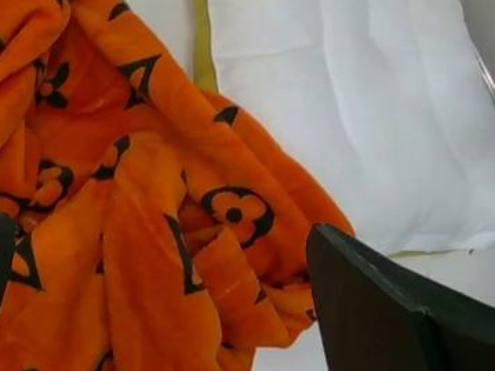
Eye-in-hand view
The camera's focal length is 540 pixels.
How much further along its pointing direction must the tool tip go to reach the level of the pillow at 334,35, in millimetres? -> Looks like 321 millimetres.
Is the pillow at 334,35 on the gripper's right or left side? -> From what I can see, right.
